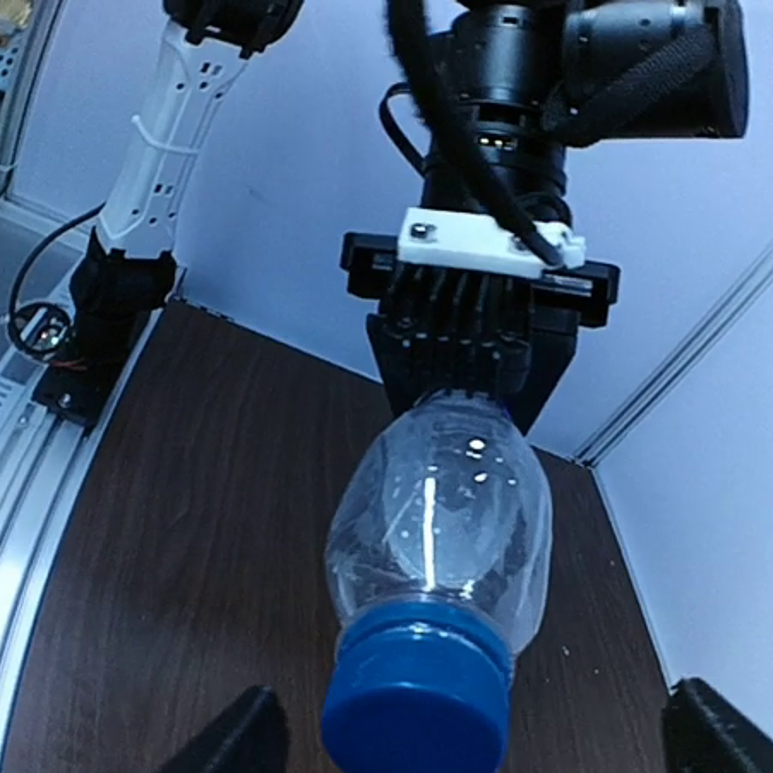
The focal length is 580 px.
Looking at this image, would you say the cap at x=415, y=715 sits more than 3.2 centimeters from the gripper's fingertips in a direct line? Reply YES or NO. NO.
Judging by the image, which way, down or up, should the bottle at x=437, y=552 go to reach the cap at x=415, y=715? Down.
